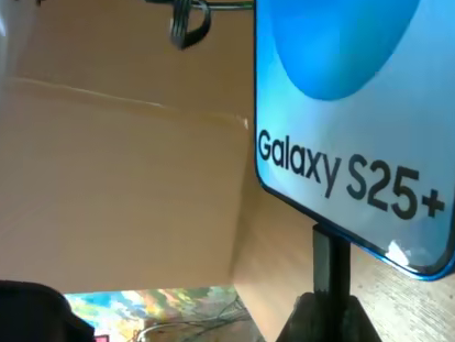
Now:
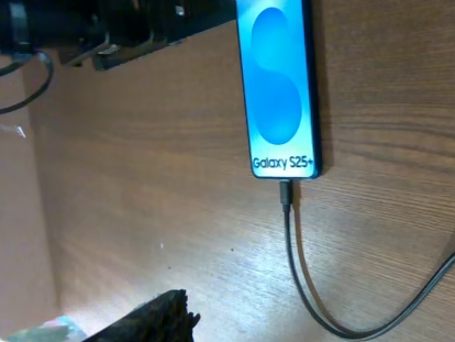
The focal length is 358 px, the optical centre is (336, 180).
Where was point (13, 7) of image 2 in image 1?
moved
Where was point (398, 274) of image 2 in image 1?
out of view
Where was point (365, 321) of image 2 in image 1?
out of view
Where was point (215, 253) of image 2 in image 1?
[426, 292]
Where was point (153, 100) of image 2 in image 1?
hidden
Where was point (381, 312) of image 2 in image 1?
out of view
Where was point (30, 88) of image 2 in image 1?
hidden
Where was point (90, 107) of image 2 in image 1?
hidden
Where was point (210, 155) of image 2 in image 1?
hidden
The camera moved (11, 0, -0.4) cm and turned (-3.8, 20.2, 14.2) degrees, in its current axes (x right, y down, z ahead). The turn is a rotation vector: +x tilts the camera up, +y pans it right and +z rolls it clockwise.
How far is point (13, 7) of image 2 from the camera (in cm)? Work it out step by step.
Match in image 1: it moved, so can't triangulate
Estimated depth ≈ 20.1 cm
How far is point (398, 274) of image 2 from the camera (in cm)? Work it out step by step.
Match in image 1: out of view, so can't triangulate
Estimated depth ≈ 24.4 cm
